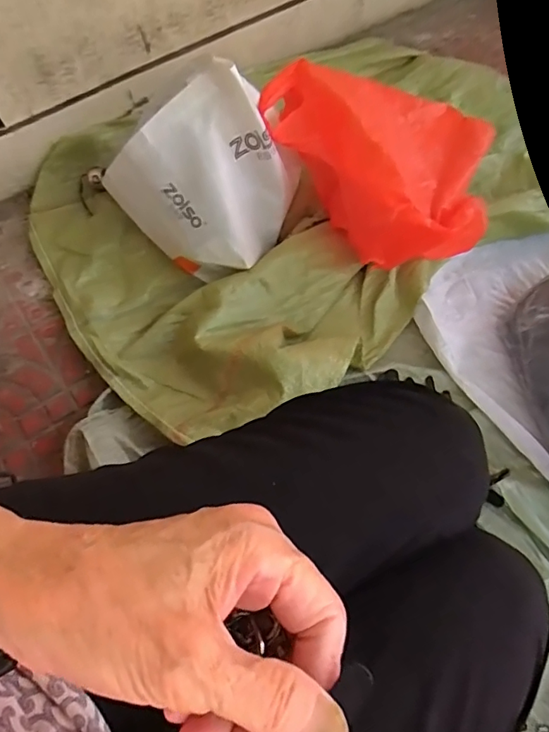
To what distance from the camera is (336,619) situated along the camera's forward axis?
18.9 cm

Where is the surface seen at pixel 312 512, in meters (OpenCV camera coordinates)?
(0.022, 0.086, 0.298)

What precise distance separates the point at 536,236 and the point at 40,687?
0.91 meters

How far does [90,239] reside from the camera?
2.754 ft

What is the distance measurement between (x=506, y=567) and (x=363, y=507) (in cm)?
9.0

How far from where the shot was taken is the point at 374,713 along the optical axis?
260 mm

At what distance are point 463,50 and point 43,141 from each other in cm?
83.0

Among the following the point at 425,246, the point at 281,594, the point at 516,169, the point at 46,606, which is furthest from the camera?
the point at 516,169

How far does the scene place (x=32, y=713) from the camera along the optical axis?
246 mm

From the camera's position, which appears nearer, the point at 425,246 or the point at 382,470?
the point at 382,470

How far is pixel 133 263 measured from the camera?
831 mm

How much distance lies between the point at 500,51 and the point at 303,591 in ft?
4.04

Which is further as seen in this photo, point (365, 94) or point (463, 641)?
point (365, 94)

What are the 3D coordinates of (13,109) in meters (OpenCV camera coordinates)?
(-0.392, -0.387, 0.764)

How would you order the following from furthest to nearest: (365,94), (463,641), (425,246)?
(365,94)
(425,246)
(463,641)

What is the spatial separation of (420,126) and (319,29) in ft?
1.24

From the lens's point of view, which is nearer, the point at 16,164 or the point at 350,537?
the point at 350,537

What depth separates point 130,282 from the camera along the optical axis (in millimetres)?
818

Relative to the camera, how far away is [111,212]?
0.86m

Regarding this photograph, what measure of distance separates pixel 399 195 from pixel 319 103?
0.19 m

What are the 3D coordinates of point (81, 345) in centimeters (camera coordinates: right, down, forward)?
(-28.3, -3.0, 74.5)

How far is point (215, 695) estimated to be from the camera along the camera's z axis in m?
0.15

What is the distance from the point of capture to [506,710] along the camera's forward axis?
279mm
